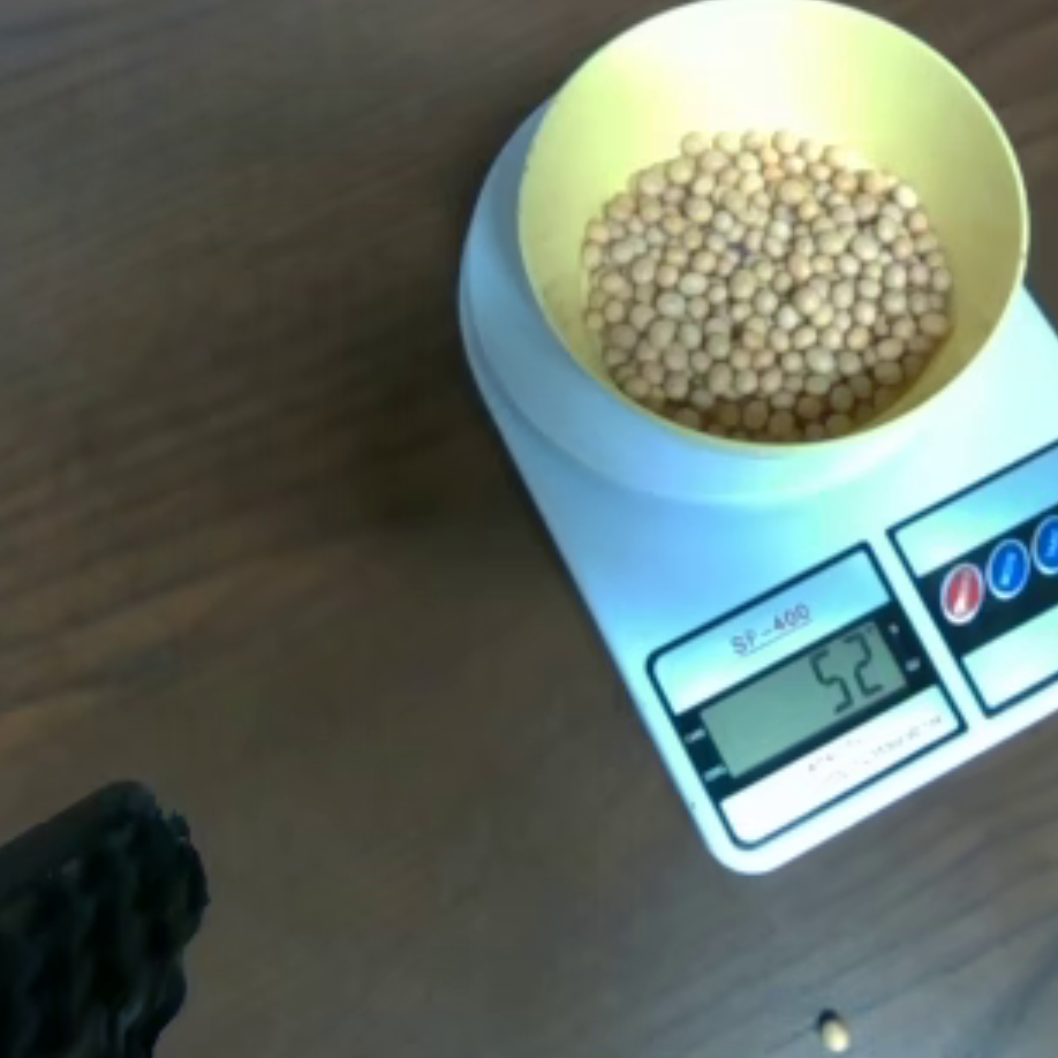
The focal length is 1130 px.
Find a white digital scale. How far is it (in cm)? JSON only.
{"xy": [866, 603], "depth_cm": 29.7}
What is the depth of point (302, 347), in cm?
34.2
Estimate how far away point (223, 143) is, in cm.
36.5
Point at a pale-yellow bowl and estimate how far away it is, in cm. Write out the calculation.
Location: (748, 63)
Edges: (599, 50), (939, 389)
Size in the image = √((939 - 599)² + (389 - 50)²) = 480 px
Actual size ≈ 11.8 cm
Distance from the camera = focal length × actual size / size in the image = 1130 × 11.8 / 480 = 27.8 cm
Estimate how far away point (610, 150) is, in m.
0.295
